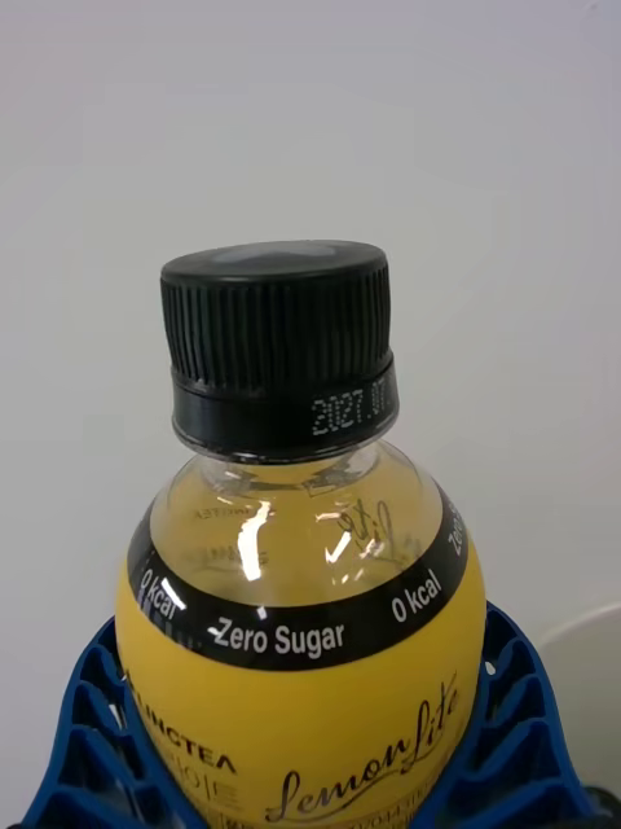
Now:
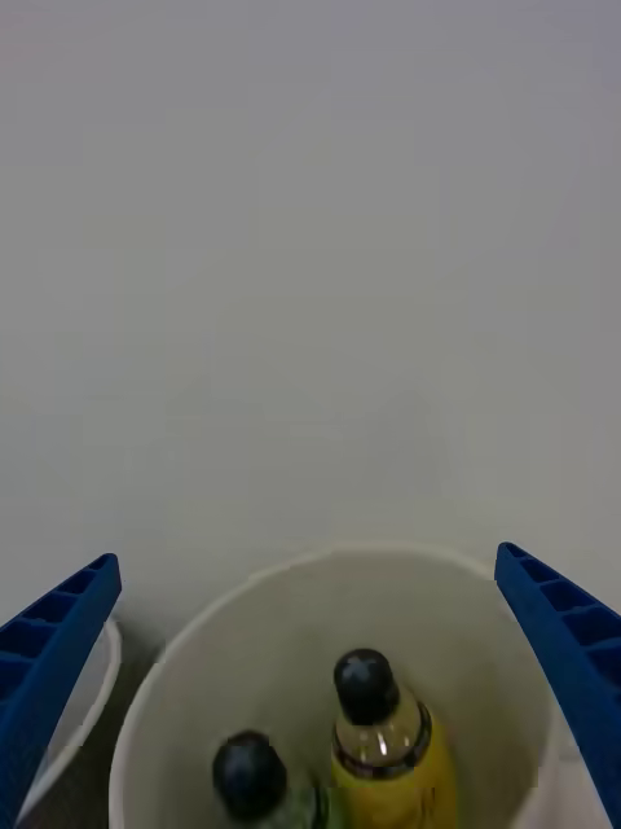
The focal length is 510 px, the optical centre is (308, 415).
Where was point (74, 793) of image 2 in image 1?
out of view
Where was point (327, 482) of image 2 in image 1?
[597, 531]
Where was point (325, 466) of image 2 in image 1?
[592, 515]
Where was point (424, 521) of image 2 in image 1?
out of view
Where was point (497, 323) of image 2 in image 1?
out of view
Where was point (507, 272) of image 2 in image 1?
out of view
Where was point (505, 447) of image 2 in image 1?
out of view
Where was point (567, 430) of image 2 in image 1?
out of view
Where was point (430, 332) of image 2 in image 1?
out of view
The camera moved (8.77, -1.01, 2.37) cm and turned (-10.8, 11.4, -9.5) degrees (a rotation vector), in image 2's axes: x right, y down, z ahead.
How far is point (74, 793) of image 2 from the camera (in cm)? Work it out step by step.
Same point in image 1: out of view, so can't triangulate
Depth ≈ 24.6 cm
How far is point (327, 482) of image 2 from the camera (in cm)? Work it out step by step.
Same point in image 1: (597, 531)
Lens distortion: small
Without the rotation = (597, 531) rotated by (10.8, -11.4, 9.5) degrees = (457, 461)
Parallax in x = 457 - 327 = 130 px
Pixels from centre = 457 - 308 = 149 px
Depth = (focal length · move right - pixels from centre · move ahead) / parallax = (510 · 8.77 - 149 · 2.37) / 130 = (4472.7 - 353.13) / 130 = 4119.57 / 130 = 31.7 cm
